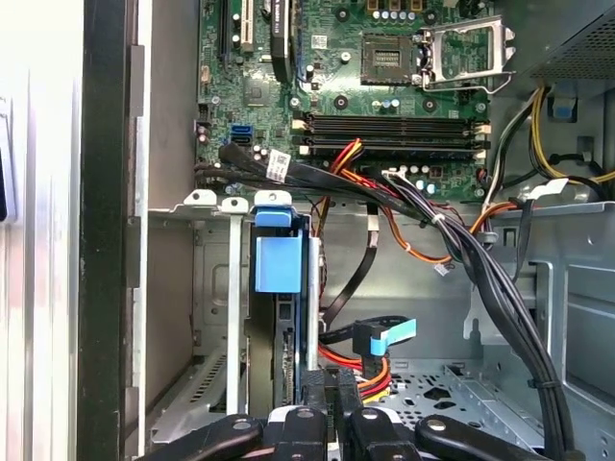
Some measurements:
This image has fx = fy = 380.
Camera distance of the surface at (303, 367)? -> Its depth is about 18.9 cm.
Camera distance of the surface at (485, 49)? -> Its depth is about 31.5 cm.
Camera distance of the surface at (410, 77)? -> Its depth is about 31.7 cm.
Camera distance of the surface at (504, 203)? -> Its depth is about 29.8 cm.
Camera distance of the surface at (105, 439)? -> Its depth is about 16.2 cm.
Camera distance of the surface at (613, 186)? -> Its depth is about 31.2 cm.
